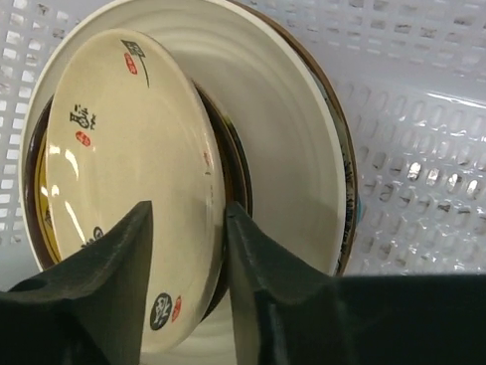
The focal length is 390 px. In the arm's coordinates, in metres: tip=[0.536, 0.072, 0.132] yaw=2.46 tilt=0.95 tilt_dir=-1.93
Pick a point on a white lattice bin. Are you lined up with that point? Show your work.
White lattice bin: pixel (404, 5)
Where the gripper would land, going straight down: (192, 209)
Offset right in the picture ≈ 0.077 m
Offset up in the picture ≈ 0.082 m
Picture right, in the arm's axes = (cos(yaw), sin(yaw)) = (cos(2.46), sin(2.46)) = (-0.777, 0.630)
Picture up, in the arm's axes = (-sin(yaw), cos(yaw)) = (-0.630, -0.777)
Move = offset right · picture right + offset up · picture up = 0.077 · (-0.777, 0.630) + 0.082 · (-0.630, -0.777) = (-0.111, -0.015) m
Goal = tip + move = (0.536, 0.072) + (-0.111, -0.015) = (0.425, 0.057) m
Distance to move = √((-0.111)² + (-0.015)²) = 0.112 m
Lined up (within 0.02 m)? 0.112 ≥ 0.02, so no
